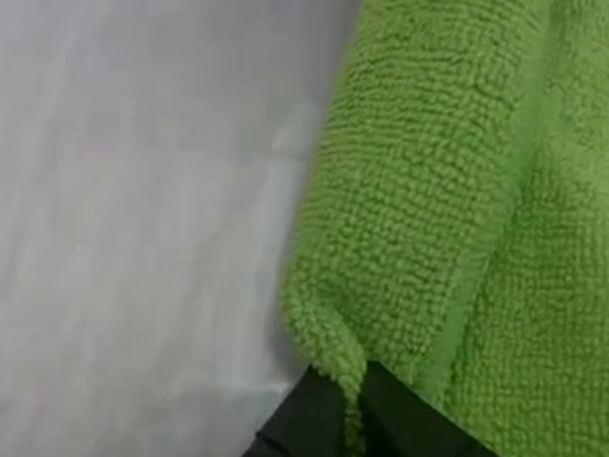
(1) Give me the fingertip distance to the towel at (586, 227). No need to be exact.
Solution: 2 in.
